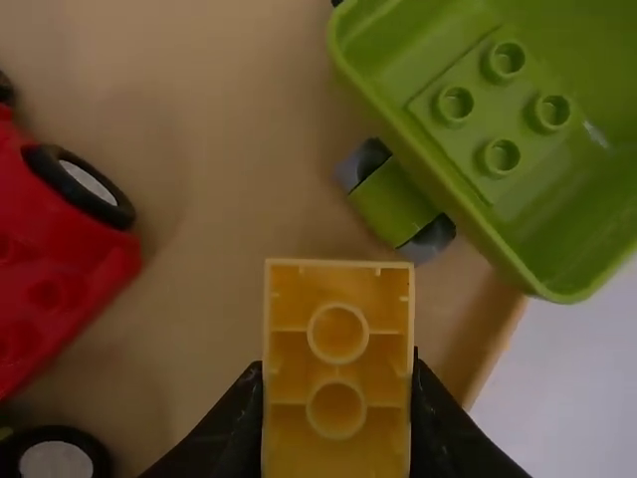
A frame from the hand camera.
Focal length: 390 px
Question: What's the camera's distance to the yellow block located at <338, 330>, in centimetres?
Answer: 8.4 cm

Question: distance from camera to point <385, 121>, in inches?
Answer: 3.1 in

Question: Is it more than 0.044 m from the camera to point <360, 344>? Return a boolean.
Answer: true

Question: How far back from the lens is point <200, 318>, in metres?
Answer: 0.111 m

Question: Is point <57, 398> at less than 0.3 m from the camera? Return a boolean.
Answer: true

